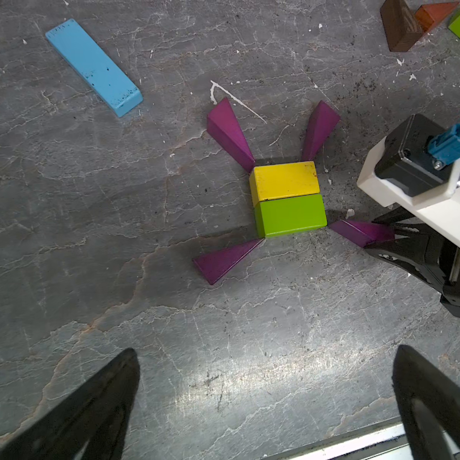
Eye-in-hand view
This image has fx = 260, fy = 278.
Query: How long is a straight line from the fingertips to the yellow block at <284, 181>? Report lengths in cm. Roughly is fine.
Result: 16 centimeters
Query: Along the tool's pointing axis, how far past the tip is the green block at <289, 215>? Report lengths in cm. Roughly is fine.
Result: 14 centimeters
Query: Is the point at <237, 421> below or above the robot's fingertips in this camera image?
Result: below
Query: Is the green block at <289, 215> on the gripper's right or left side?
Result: right
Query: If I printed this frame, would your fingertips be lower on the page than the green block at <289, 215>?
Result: yes
